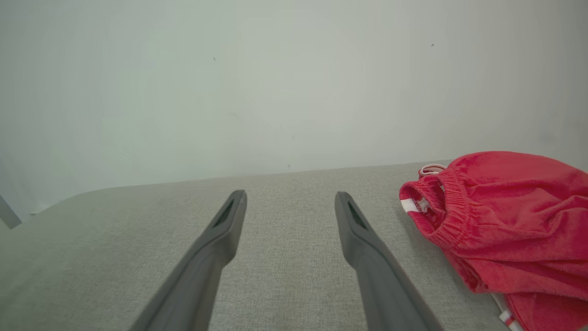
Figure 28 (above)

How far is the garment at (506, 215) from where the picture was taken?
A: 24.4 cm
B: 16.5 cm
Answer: B
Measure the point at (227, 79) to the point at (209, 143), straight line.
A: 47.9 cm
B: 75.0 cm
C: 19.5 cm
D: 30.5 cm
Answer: C
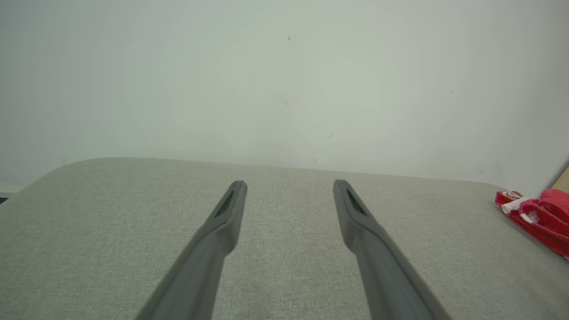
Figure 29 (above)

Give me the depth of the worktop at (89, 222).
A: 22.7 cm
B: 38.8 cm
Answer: A
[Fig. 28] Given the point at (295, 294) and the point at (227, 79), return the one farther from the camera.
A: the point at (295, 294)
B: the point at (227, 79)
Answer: B
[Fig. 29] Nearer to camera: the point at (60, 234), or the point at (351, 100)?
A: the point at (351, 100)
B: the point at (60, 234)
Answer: B
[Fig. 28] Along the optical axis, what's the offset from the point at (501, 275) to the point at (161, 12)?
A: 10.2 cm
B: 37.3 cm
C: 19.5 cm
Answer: B
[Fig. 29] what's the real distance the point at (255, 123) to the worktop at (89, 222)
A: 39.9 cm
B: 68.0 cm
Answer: A
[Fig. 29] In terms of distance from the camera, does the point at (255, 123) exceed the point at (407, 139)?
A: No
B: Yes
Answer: A
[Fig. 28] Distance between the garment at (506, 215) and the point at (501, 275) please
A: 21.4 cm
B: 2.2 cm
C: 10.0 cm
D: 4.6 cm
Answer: D
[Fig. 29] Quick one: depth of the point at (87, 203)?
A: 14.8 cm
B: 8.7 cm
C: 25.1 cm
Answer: C
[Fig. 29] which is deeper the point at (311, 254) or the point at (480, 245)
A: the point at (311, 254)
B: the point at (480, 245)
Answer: B
